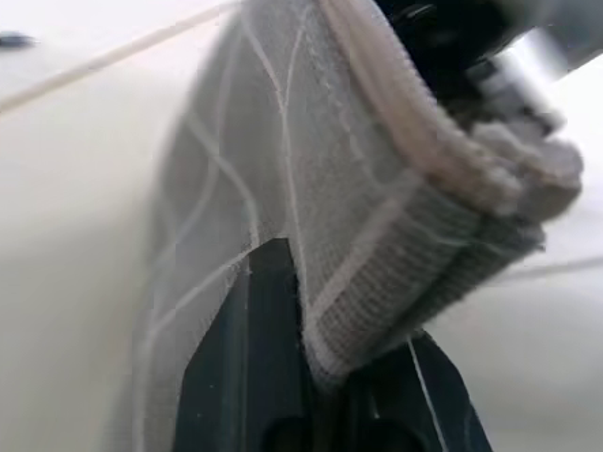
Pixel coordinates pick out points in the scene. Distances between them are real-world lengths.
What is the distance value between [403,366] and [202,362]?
0.93 inches

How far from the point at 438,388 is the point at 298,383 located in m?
0.017

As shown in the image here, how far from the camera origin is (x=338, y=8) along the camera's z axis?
2.96 inches

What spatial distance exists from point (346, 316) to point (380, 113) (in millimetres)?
23

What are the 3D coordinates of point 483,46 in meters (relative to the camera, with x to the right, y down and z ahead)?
(0.041, -0.041, 0.124)

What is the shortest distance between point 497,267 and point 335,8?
42 millimetres

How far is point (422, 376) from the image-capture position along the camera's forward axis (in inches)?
2.51

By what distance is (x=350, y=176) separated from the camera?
61mm

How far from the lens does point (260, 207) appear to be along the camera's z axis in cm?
11.5

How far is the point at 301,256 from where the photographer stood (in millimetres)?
71

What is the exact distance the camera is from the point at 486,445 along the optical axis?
0.196ft

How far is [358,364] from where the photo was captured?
6.4 cm

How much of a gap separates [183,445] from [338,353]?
2.0 cm

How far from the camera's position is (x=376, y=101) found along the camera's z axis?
2.41 inches

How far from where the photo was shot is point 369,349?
0.062 meters

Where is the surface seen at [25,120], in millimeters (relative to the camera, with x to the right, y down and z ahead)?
(-143, -55, 266)

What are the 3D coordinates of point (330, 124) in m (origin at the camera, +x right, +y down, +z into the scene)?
(0.003, -0.013, 0.068)
